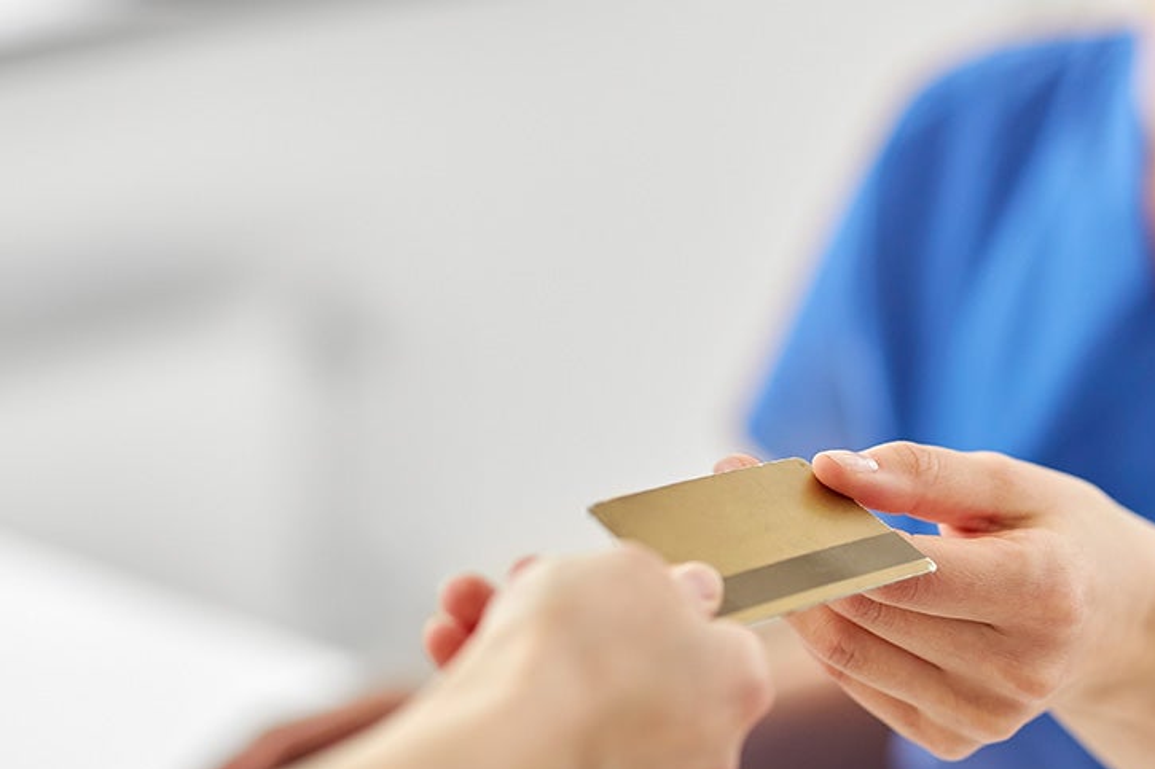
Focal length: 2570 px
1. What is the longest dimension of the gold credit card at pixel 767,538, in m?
About 0.083 metres.
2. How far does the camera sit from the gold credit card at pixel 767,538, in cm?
About 62.2 centimetres from the camera.
